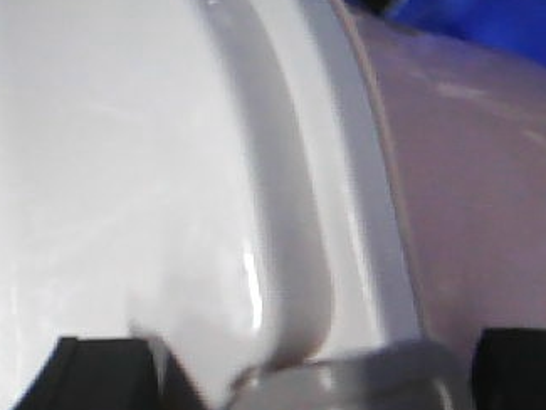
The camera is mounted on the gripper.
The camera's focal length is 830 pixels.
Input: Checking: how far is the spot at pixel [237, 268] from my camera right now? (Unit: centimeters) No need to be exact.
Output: 11 centimeters
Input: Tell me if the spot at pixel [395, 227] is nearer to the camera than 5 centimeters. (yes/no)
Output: No
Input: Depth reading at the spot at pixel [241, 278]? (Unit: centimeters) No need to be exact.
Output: 11 centimeters
